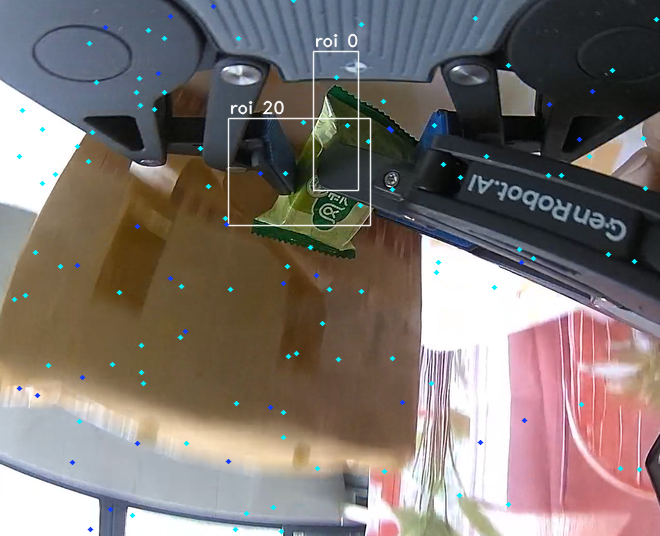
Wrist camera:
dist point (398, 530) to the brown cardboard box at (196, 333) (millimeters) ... 743
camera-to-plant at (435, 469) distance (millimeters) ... 675
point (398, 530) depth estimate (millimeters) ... 682
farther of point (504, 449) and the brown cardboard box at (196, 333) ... point (504, 449)
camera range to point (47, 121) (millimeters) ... 276
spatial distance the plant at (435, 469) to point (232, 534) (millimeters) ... 1120
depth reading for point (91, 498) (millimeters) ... 1129
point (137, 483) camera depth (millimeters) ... 1128
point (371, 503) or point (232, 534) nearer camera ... point (371, 503)
